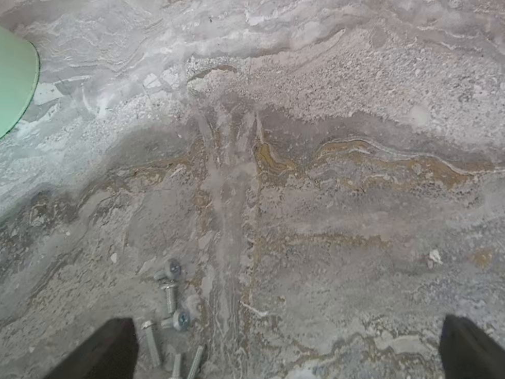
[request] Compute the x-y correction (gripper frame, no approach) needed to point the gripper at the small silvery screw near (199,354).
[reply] Left by 5.3 centimetres / down by 10.0 centimetres.
